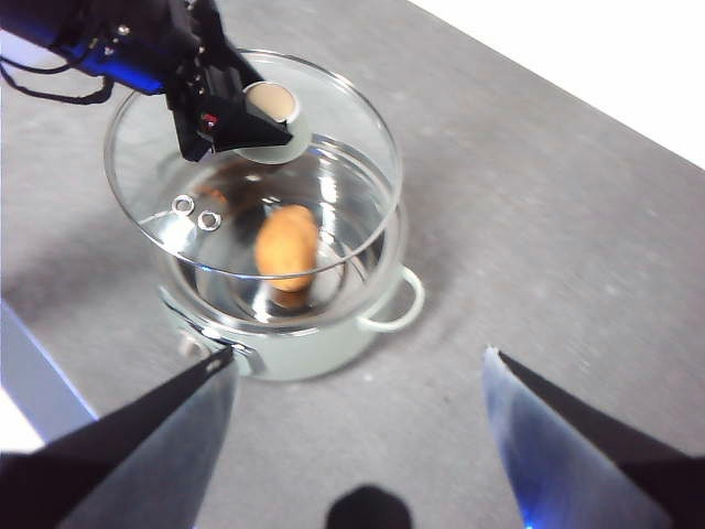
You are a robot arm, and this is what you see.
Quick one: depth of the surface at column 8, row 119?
about 0.69 m
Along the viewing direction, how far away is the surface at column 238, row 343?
about 0.43 m
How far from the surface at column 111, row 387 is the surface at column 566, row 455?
about 0.52 m
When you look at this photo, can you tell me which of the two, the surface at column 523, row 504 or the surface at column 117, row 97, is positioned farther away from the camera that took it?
the surface at column 117, row 97
